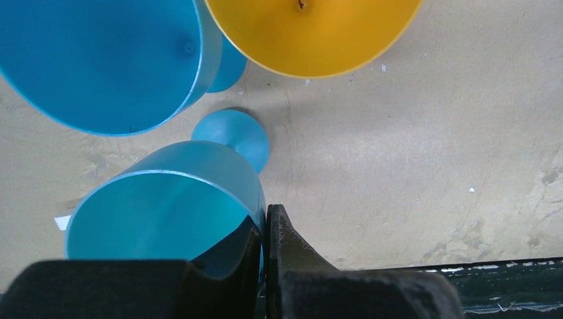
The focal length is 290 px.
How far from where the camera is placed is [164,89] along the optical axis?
18.1 centimetres

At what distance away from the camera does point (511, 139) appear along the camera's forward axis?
11.23 inches

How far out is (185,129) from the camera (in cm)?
28.8

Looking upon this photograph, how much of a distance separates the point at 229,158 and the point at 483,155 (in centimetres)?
27.8

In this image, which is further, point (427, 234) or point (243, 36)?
point (427, 234)

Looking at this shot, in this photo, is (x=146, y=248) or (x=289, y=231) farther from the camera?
(x=146, y=248)

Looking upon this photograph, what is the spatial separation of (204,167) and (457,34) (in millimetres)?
261

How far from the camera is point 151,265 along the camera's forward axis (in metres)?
0.034

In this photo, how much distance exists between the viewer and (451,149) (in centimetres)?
29.0

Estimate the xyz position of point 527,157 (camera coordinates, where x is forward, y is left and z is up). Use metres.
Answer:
(0.291, -0.250, 0.005)

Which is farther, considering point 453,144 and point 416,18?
point 453,144

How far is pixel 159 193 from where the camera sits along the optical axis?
6.47 inches

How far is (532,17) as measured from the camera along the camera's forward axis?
0.248 metres

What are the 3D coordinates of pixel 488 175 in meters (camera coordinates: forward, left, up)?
(0.299, -0.215, -0.014)

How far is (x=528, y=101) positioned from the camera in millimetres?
272

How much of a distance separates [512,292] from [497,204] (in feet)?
0.412

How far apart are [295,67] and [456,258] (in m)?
0.331

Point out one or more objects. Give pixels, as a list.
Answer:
- blue glass (166, 200)
